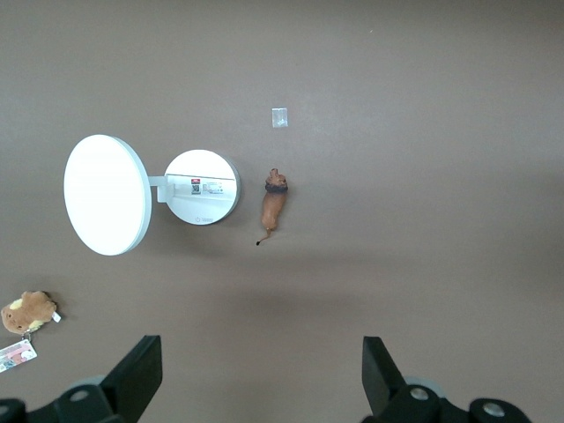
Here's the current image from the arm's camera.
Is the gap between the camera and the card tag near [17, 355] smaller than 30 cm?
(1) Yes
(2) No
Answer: (2)
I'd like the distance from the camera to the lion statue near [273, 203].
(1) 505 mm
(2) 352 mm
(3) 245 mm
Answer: (1)
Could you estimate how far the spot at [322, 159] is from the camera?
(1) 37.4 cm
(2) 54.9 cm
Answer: (2)
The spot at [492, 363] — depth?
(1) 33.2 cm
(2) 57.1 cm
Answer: (2)
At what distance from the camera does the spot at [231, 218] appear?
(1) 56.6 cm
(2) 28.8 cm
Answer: (1)
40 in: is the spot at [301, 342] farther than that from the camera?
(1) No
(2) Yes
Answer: (1)
